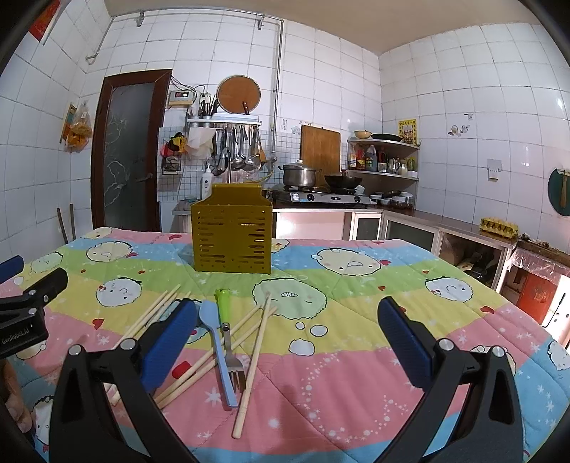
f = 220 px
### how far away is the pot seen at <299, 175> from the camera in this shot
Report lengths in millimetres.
It's about 1518 mm away.

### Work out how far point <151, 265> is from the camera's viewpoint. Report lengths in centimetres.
Estimated at 38.8 cm.

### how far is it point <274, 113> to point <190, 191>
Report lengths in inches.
Approximately 37.9 in.

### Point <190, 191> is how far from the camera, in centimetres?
Looks like 160.4 cm.

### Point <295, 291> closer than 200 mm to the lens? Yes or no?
no

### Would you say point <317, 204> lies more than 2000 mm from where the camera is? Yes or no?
no

